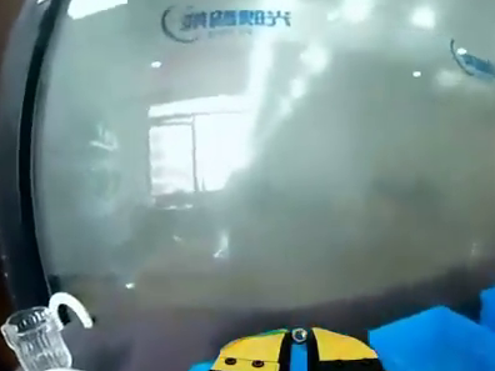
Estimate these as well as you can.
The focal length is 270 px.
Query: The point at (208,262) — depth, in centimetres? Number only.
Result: 43.2
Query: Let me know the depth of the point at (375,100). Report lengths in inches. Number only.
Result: 17.3
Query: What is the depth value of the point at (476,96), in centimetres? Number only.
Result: 45.1
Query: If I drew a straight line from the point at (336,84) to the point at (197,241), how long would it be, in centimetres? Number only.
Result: 36.6
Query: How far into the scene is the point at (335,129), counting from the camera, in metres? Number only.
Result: 0.436
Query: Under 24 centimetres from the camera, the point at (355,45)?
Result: nope
